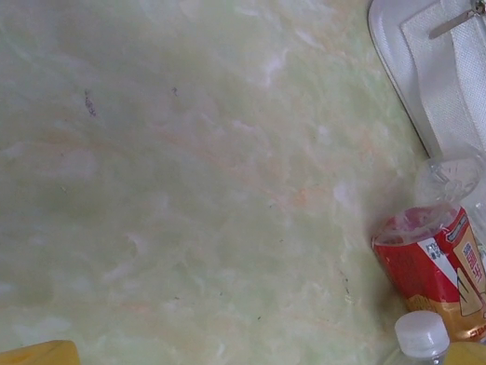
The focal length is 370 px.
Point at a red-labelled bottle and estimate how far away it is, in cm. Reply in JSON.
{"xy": [435, 279], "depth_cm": 24.1}
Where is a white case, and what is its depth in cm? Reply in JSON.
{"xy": [479, 84], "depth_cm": 28.6}
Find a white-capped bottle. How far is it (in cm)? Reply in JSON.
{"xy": [421, 333], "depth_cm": 22.0}
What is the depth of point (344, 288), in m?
0.25
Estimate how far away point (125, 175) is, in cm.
16.7
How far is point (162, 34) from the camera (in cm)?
19.0
